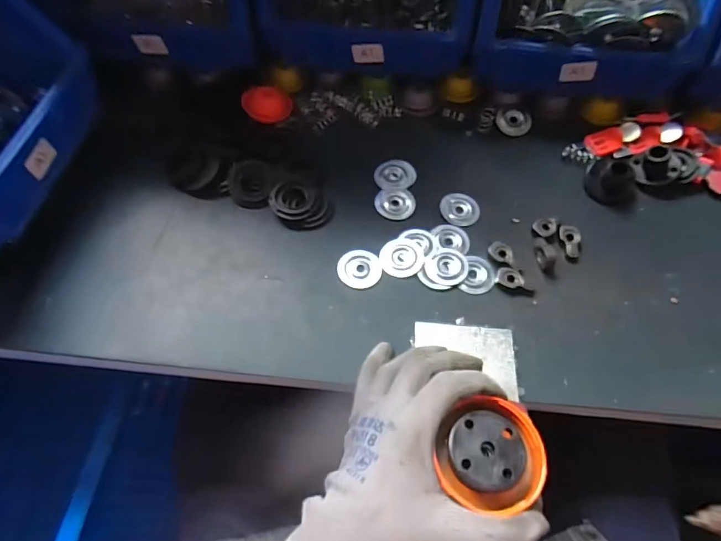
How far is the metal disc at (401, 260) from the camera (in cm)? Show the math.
Endpoints: (378, 258), (424, 258)
Physical size ≈ 3.8 cm
Apparent size = 424 - 378 = 46 px
Focal length ≈ 440 px
Depth = focal length × physical size / apparent size = 440 × 3.8 / 46 = 36.3 cm
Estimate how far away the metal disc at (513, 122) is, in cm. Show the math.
Endpoints: (494, 122), (532, 122)
Physical size ≈ 3.8 cm
Apparent size = 532 - 494 = 38 px
Depth = focal length × physical size / apparent size = 440 × 3.8 / 38 = 44.0 cm
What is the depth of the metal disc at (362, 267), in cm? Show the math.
Endpoints: (336, 270), (382, 270)
Physical size ≈ 3.8 cm
Apparent size = 382 - 336 = 46 px
Depth = focal length × physical size / apparent size = 440 × 3.8 / 46 = 36.3 cm
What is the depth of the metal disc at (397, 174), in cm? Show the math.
Endpoints: (373, 174), (417, 174)
Physical size ≈ 4.1 cm
Apparent size = 417 - 373 = 44 px
Depth = focal length × physical size / apparent size = 440 × 4.1 / 44 = 41.0 cm
